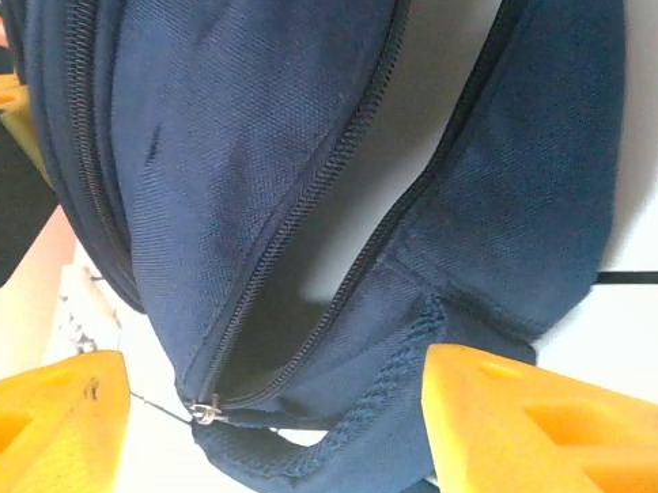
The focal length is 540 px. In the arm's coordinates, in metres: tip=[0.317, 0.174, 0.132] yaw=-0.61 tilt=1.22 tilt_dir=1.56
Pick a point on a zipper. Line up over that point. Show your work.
Zipper: at (513, 8)
Where the gripper would land: (627, 385)
Error right in the image ≈ 0.025 m (measured in the arm's xy plane; from this camera angle, the point appears left of the landing spot)
Error up in the image ≈ 0.092 m
Image right, in the arm's axes = (cos(yaw), sin(yaw)) = (cos(-0.61), sin(-0.61)) = (0.820, -0.573)
Image up, in the arm's axes = (-sin(yaw), cos(yaw)) = (0.573, 0.820)
Move = error right * image right + error up * image up = 0.025 * (0.820, -0.573) + 0.092 * (0.573, 0.820) = (0.073, 0.061) m
New position = tip + move = (0.317, 0.174) + (0.073, 0.061) = (0.390, 0.235) m
Distance to move = sqrt(0.073^2 + 0.061^2) = 0.095 m
Lined up before moving (within 0.02 m)? 0.095 >= 0.02, so no
